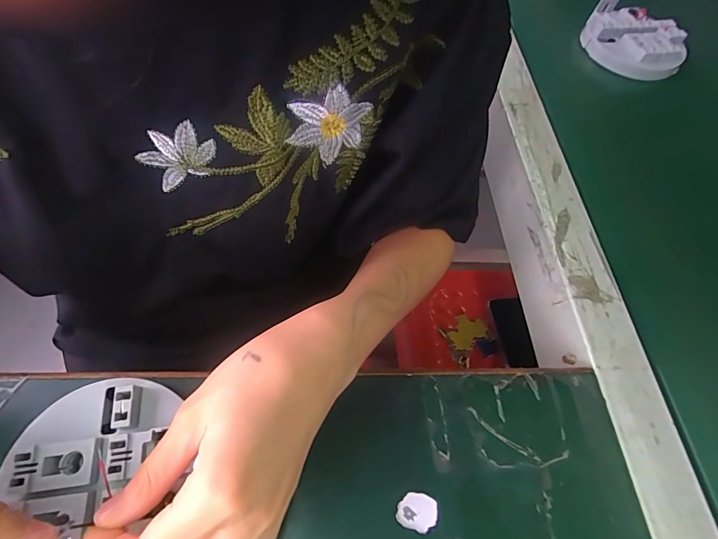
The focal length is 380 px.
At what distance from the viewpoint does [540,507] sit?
0.722 feet

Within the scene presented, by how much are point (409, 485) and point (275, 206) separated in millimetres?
176

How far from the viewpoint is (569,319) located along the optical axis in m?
0.280

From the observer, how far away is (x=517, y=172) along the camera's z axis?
0.341m

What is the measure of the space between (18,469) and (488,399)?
25.2 cm

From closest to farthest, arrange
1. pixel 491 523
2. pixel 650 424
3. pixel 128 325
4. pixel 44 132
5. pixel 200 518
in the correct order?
pixel 200 518 → pixel 44 132 → pixel 491 523 → pixel 650 424 → pixel 128 325

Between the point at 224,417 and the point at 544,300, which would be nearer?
the point at 224,417

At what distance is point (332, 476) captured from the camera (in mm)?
220

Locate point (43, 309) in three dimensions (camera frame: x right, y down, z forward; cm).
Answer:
(-86.5, 10.8, 99.4)

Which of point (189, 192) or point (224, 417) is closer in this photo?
point (224, 417)

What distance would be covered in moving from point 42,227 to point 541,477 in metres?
0.314

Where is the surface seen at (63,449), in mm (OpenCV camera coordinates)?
(-150, 90, 187)

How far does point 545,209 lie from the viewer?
0.309 m

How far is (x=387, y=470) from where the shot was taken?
21.8 centimetres

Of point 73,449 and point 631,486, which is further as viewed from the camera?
point 631,486

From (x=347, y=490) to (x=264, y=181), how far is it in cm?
17.9

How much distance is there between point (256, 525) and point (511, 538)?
13.8 cm

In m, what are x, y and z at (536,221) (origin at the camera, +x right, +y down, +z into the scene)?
(0.141, -0.040, 0.315)

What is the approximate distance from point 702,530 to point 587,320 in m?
0.119

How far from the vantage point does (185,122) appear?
7.19 inches

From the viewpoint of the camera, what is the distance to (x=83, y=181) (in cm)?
19.2

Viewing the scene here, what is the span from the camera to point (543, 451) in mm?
231

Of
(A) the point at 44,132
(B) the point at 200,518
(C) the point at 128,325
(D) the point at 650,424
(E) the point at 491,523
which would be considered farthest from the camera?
(C) the point at 128,325
